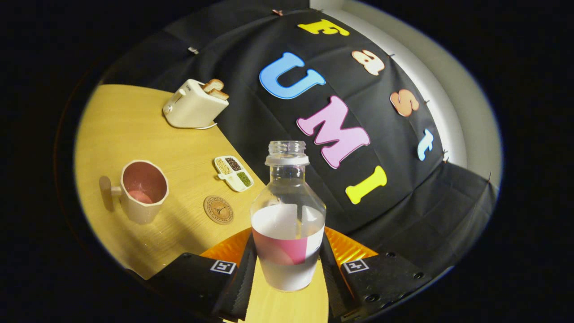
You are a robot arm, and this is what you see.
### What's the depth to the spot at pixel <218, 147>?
~21.6 in.

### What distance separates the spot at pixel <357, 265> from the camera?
~2.4 in.

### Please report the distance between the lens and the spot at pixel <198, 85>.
~13.5 in.

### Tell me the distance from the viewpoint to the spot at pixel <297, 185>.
~4.0 in.

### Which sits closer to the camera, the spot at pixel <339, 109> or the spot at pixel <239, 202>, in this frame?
The spot at pixel <239, 202>.

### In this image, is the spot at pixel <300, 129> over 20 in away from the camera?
Yes.

